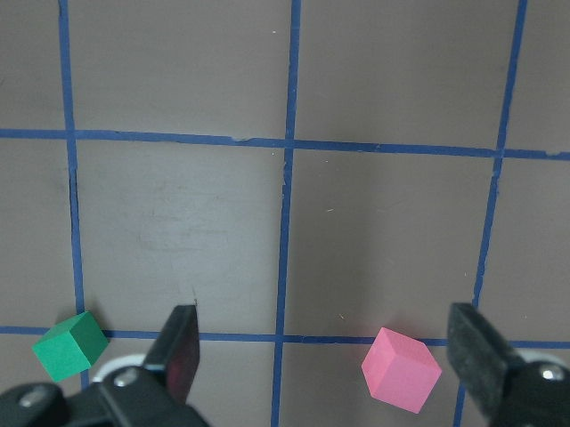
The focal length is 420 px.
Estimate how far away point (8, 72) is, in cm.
43.9
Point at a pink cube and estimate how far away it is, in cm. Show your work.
Pixel: (401, 369)
Edge pixels: (367, 354), (432, 387)
Size in the image = √((432 − 367)² + (387 − 354)²) = 73 px
Real size ≈ 8.3 cm
Depth = focal length × real size ÷ size in the image = 420 × 8.3 ÷ 73 = 47.8 cm
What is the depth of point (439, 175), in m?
0.476
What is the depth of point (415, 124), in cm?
46.3
